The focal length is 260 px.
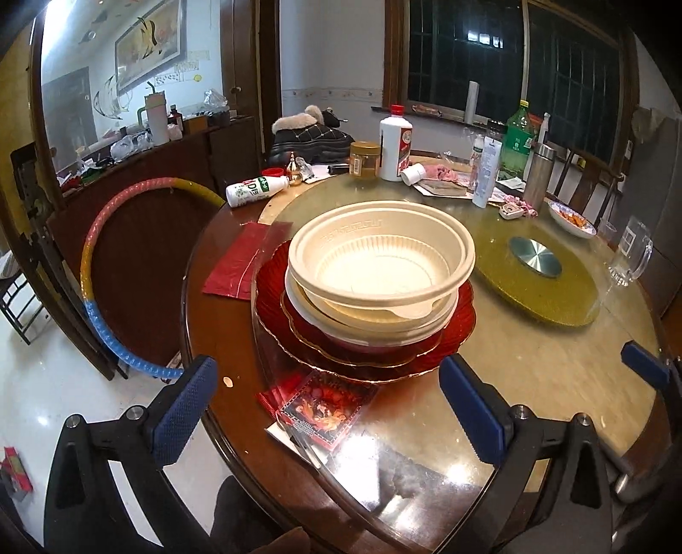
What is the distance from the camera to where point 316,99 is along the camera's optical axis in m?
1.593

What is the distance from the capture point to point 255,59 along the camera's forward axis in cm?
114.4

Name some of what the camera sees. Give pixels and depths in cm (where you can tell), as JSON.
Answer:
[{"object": "gold turntable", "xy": [554, 290], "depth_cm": 30.8}, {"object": "red packet", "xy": [323, 409], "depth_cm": 19.3}, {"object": "glass mug", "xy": [630, 255]}, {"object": "hoop", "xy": [98, 264]}, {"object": "jar", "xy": [365, 158], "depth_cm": 53.7}]

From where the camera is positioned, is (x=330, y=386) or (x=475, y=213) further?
(x=475, y=213)

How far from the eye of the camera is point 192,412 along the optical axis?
0.252 ft

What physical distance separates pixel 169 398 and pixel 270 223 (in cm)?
43.9

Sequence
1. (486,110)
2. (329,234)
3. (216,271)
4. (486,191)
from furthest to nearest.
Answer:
(486,110) → (486,191) → (216,271) → (329,234)

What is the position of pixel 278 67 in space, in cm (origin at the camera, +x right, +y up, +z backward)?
(-33.4, 142.3, -131.6)

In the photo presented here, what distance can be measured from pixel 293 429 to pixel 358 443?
0.060 meters

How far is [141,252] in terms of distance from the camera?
902 millimetres

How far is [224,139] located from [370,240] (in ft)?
4.416

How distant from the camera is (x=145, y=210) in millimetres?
878

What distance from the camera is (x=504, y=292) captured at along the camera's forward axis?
309 mm

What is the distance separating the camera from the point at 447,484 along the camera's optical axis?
0.158 meters

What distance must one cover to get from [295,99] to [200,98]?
2.650ft

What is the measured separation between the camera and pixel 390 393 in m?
0.232

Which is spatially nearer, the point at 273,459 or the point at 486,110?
the point at 273,459

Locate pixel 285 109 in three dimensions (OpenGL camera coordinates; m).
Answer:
(-0.331, 1.318, -1.721)
